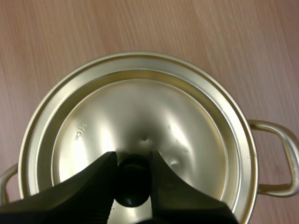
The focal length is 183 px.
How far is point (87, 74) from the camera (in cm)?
14.3
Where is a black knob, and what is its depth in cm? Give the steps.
Pixel: (132, 184)
Edges: (132, 154), (132, 207)
Apparent size = 207 - 154 = 53 px
True size ~ 3.2 cm
Distance = focal length * true size / apparent size = 183 * 3.2 / 53 = 11.0 cm
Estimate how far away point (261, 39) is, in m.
0.20
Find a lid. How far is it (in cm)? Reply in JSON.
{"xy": [140, 121], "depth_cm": 14.4}
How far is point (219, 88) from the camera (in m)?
0.14
